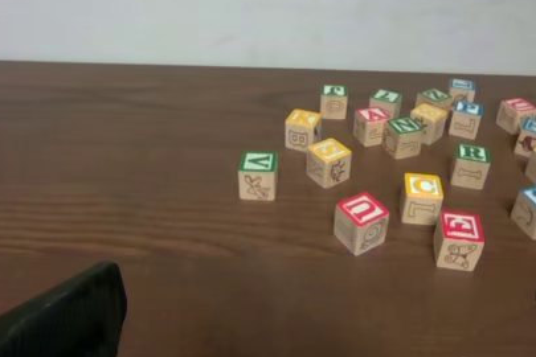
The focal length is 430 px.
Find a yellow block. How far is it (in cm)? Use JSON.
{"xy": [424, 185], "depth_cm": 35.3}
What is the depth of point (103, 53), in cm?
60.2
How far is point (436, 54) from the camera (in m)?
0.621
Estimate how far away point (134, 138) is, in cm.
44.5
